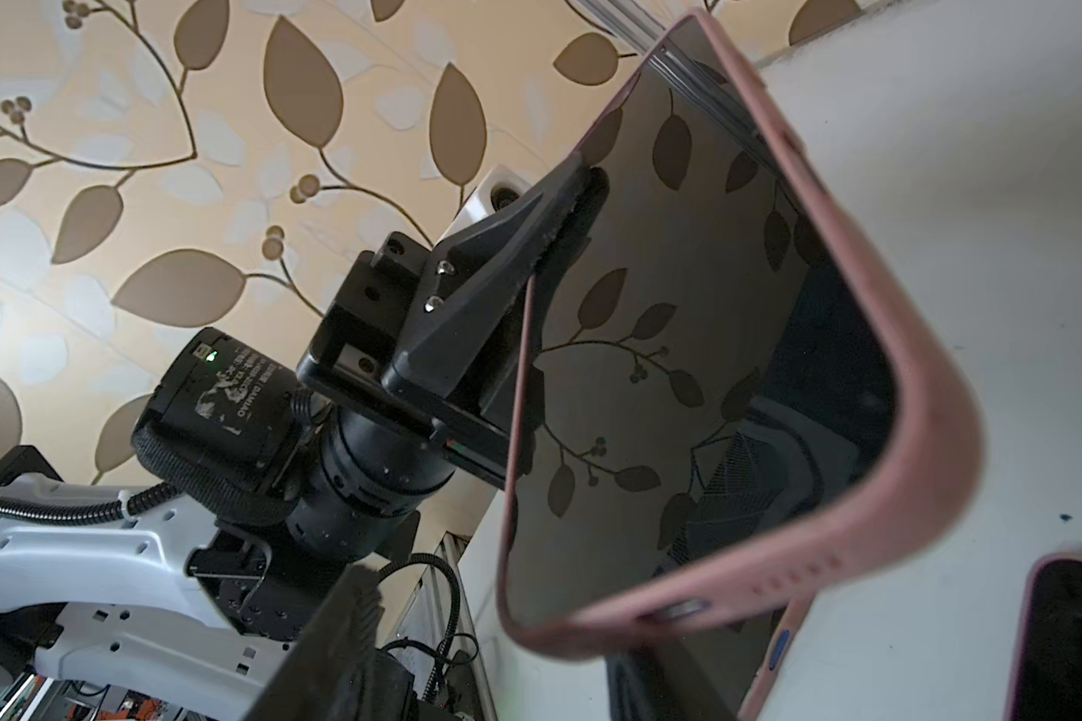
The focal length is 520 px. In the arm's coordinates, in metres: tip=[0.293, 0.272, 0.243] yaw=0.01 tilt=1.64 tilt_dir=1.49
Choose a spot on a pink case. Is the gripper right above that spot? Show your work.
Pink case: at (916, 488)
Spot straight below the gripper: below the picture
Gap right in the picture ≈ 0.063 m
Gap up in the picture ≈ -0.035 m (as if seen from straight overhead; perspective puts the point's pixel above the landing spot)
Picture right, in the arm's axes = (cos(yaw), sin(yaw)) = (cos(0.01), sin(0.01)) = (1.000, 0.010)
Picture up, in the arm's axes = (-sin(yaw), cos(yaw)) = (-0.010, 1.000)
Move = gap right * picture right + gap up * picture up = 0.063 * (1.000, 0.010) + (-0.035) * (-0.010, 1.000) = (0.063, -0.034) m
New position = tip + move = (0.293, 0.272) + (0.063, -0.034) = (0.356, 0.238) m
Distance to move = sqrt(0.063^2 + (-0.034)^2) = 0.072 m
Lined up (within 0.02 m)? 0.072 >= 0.02, so no
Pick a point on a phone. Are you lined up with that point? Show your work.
Phone: at (814, 385)
Spot straight below the gripper: below the picture
Gap right in the picture ≈ 0.063 m
Gap up in the picture ≈ -0.022 m (as if seen from straight overhead; perspective puts the point's pixel above the landing spot)
Picture right, in the arm's axes = (cos(yaw), sin(yaw)) = (cos(0.01), sin(0.01)) = (1.000, 0.010)
Picture up, in the arm's axes = (-sin(yaw), cos(yaw)) = (-0.010, 1.000)
Move = gap right * picture right + gap up * picture up = 0.063 * (1.000, 0.010) + (-0.022) * (-0.010, 1.000) = (0.063, -0.021) m
New position = tip + move = (0.293, 0.272) + (0.063, -0.021) = (0.356, 0.251) m
Distance to move = sqrt(0.063^2 + (-0.021)^2) = 0.066 m
Lined up (within 0.02 m)? 0.066 >= 0.02, so no
